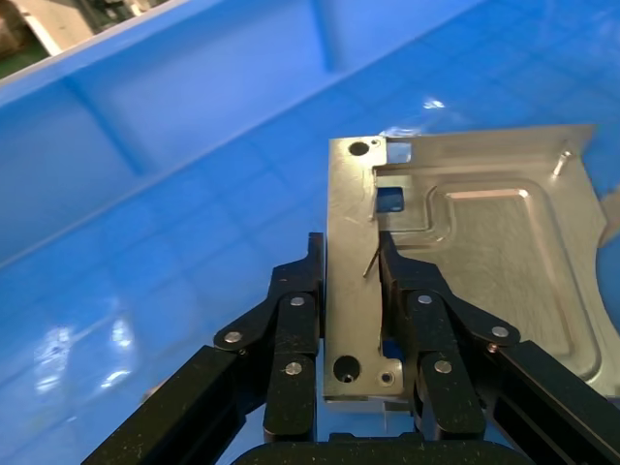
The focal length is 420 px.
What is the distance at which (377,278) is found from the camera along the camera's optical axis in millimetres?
149

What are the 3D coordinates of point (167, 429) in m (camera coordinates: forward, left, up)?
(0.080, 0.027, -0.038)

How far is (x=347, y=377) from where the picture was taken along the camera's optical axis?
0.133 metres

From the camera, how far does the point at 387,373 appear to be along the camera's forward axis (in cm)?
13.1

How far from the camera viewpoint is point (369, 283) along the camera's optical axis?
0.148m

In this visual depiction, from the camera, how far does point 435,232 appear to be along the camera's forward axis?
7.51 inches

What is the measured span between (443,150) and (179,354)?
15.7 cm

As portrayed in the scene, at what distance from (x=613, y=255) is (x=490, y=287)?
62 millimetres

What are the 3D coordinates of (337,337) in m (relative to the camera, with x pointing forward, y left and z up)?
(0.139, -0.009, -0.035)

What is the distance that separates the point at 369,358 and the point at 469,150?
121 millimetres

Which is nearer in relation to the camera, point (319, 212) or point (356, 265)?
point (356, 265)

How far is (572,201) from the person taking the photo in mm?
193

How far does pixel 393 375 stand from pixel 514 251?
0.296ft

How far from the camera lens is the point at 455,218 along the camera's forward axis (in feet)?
0.636

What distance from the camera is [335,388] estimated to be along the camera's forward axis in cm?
13.0

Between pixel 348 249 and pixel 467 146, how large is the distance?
3.52 inches

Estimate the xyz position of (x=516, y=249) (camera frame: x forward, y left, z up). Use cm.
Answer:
(18.3, -9.1, -0.8)

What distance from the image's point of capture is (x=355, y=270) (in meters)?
0.152

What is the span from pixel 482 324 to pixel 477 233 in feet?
0.292
